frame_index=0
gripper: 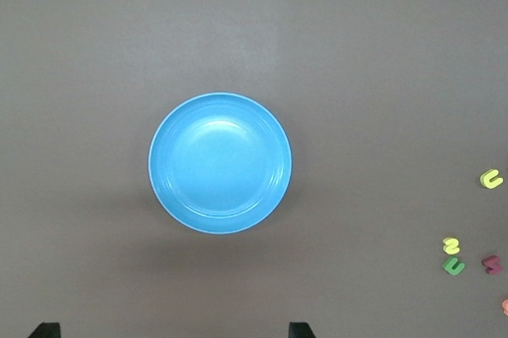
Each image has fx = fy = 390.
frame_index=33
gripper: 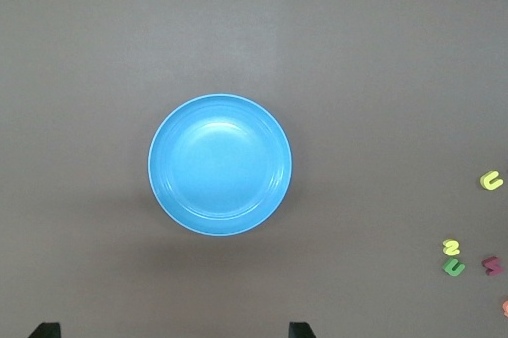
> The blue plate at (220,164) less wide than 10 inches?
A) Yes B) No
A)
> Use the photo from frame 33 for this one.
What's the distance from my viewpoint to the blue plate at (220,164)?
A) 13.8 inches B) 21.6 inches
B)
